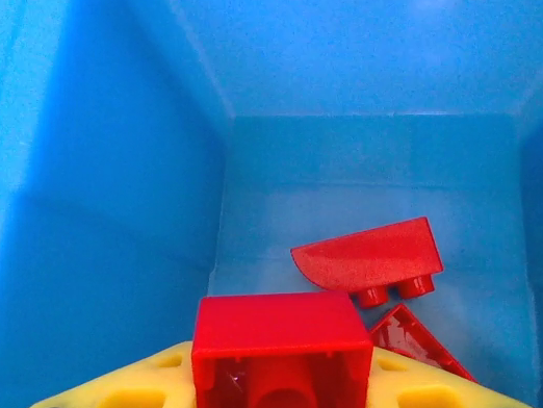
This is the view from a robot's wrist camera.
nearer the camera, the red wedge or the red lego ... The red lego.
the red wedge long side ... 4.2 centimeters.
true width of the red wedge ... 2.5 centimeters.
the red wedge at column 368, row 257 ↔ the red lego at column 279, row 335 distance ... 7.3 centimeters.
